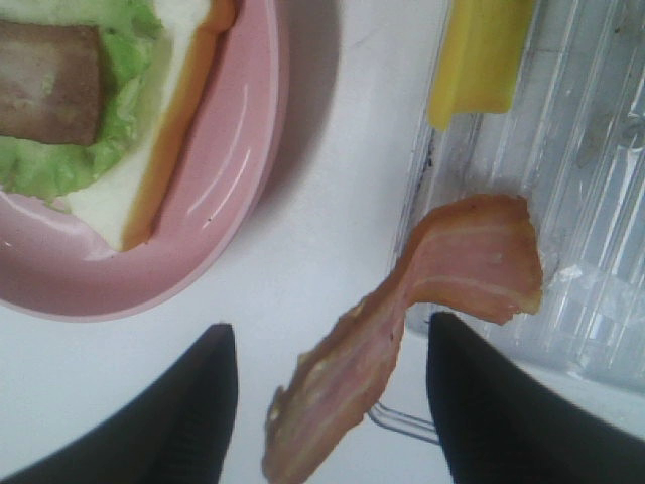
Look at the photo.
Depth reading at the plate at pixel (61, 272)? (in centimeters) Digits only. 22.7
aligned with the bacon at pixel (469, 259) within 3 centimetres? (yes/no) no
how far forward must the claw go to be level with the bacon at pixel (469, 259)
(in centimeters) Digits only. 5.6
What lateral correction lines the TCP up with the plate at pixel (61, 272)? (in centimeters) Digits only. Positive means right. -11.4
